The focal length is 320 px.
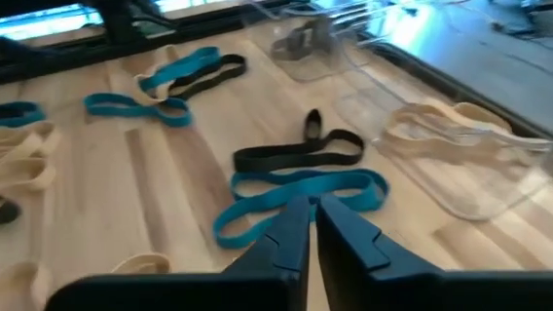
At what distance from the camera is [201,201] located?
316 millimetres

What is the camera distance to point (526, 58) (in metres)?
2.180

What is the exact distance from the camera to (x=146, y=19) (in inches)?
22.51

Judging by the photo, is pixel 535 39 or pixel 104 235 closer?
pixel 104 235

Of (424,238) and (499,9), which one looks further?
(499,9)

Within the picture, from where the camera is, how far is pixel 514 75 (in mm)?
2032

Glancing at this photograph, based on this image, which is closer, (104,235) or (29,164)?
(104,235)

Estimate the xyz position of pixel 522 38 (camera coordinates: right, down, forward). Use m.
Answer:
(1.953, -0.928, 2.417)

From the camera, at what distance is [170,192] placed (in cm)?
32.7

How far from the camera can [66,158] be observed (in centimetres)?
37.1

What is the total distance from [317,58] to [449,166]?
0.907 feet

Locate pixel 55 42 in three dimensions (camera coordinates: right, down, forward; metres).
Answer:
(-0.413, -0.211, 0.593)

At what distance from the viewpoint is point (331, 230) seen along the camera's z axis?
3.13 inches

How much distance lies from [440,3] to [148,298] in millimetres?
3712

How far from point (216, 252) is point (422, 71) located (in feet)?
1.237

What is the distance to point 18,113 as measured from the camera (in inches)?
16.57

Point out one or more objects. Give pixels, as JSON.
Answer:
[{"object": "blue band", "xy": [293, 188]}]

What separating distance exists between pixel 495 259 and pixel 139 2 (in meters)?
0.618
